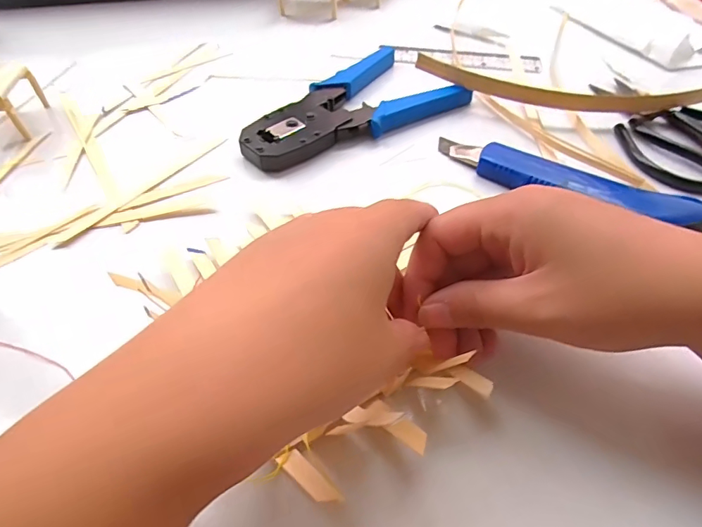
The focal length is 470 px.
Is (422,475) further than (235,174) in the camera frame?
No

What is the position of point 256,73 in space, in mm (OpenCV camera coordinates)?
(-89, -178, 435)

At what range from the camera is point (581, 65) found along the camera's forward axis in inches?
17.29

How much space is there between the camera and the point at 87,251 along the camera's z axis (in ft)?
0.92

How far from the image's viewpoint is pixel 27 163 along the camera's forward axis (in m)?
0.34

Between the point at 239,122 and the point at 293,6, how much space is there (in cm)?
25.9

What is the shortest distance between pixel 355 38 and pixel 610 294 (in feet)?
1.32

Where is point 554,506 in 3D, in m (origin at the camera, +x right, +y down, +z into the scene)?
(0.085, 0.101, 0.196)

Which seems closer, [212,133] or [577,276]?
[577,276]

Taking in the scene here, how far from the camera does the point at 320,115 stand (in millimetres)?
359

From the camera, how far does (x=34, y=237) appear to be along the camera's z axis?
28.8 centimetres

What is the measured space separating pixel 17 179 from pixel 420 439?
1.063 ft

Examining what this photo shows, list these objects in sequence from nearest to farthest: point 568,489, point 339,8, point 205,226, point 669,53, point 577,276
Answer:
1. point 577,276
2. point 568,489
3. point 205,226
4. point 669,53
5. point 339,8

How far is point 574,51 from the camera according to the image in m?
0.46

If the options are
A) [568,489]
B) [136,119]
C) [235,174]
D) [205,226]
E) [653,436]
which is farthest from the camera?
[136,119]

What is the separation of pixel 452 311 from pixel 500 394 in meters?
0.05

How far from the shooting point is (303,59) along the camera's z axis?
45.4 cm

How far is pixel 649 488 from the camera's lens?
203 millimetres

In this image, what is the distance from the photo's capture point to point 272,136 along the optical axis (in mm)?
337

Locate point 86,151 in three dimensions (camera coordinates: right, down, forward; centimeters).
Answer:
(-20.0, -8.5, 34.8)

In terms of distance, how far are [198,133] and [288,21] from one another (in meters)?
0.23

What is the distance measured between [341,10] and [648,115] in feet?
1.09

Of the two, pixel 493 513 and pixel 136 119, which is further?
pixel 136 119
